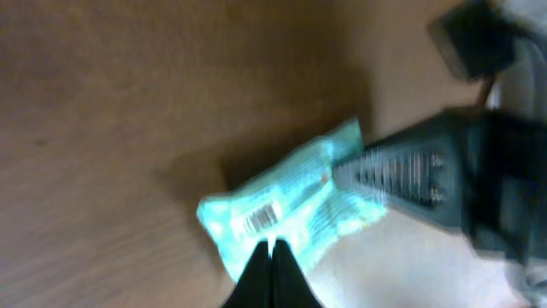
The width of the barcode seen at (x=261, y=219) is 12 mm.
The length of the barcode seen at (x=261, y=219) is about 20 mm.
